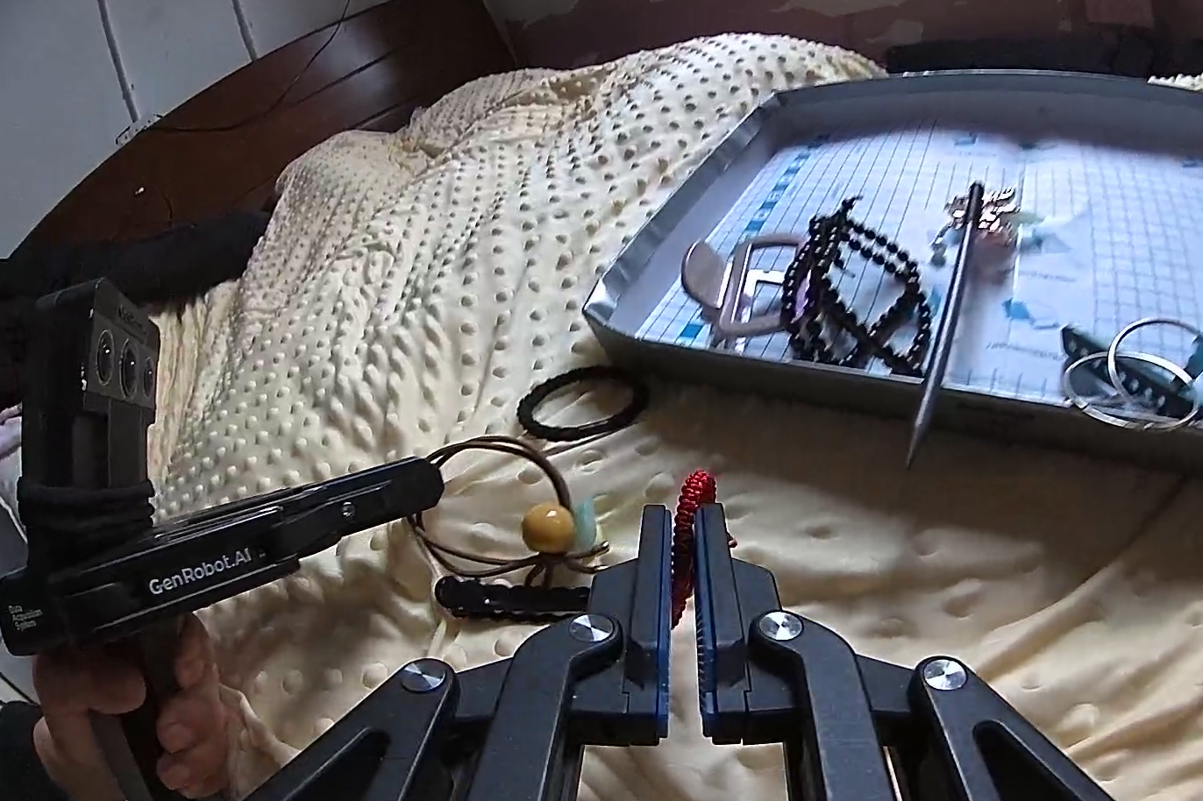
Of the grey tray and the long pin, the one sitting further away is the grey tray.
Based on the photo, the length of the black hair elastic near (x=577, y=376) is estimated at 2.4 inches.
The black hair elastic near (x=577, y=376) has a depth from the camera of 10.0 inches.
